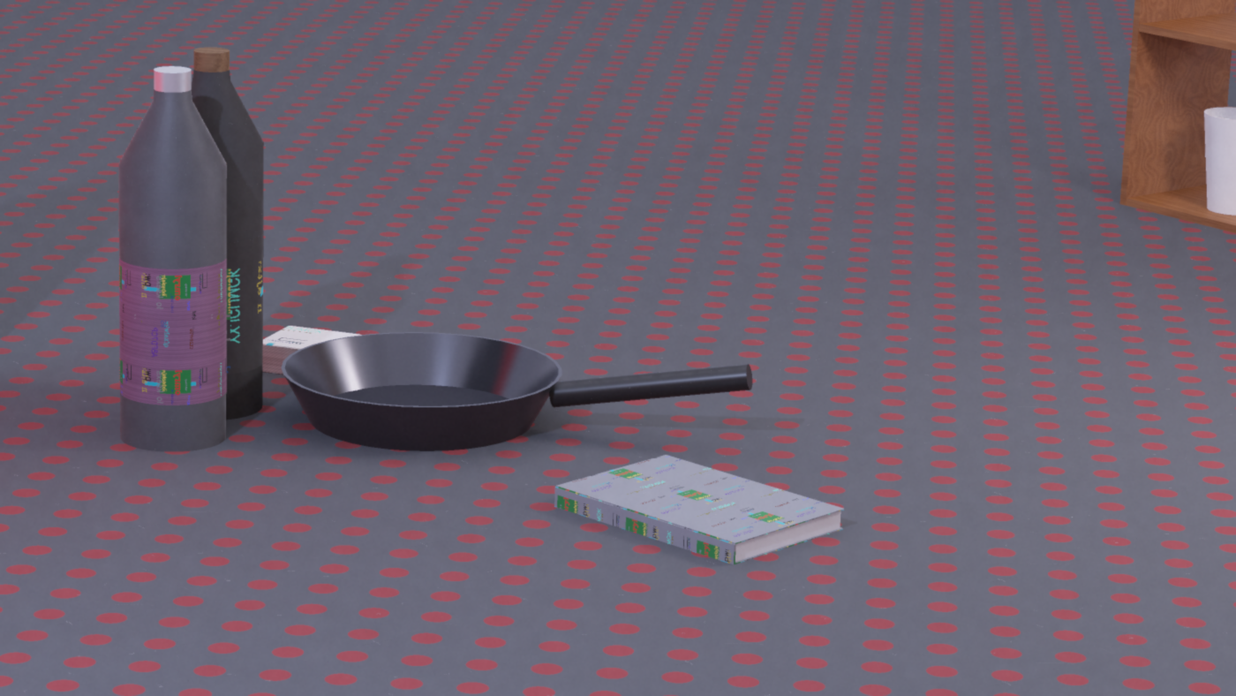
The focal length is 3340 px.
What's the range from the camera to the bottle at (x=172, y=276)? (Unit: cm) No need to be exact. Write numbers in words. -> two hundred seventy-one centimetres
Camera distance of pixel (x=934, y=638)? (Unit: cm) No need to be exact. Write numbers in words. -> two hundred thirty-eight centimetres
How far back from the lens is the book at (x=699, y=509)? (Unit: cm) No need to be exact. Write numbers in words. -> two hundred fifty-nine centimetres
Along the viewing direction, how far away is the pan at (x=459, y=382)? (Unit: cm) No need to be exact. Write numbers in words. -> two hundred ninety-five centimetres
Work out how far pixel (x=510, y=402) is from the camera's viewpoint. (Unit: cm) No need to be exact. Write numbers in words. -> two hundred seventy-seven centimetres
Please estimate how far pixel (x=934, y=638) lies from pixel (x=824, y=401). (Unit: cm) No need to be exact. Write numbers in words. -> sixty-one centimetres
